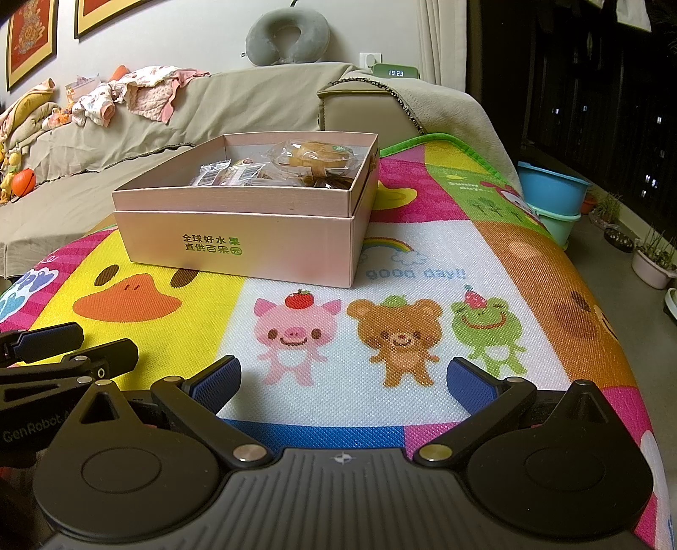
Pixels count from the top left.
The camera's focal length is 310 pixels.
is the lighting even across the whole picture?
no, the room is lit well enough but the right side by the window is quite dark.
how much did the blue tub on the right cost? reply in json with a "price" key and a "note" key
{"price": null, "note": "can't tell the price from a photo"}
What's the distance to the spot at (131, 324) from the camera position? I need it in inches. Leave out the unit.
7.0
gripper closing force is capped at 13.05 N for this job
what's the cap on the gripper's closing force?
the closing force is capped at 13.05 N.
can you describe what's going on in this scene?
a black gripper with blue pads is reaching over a surface covered by a colorful mat with cartoon animals on it. an open pink box with packaged items inside sits on the mat. behind it there's a sofa with covers and clothes on it, and plants and tubs are on the floor to the right.
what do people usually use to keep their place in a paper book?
a bookmark
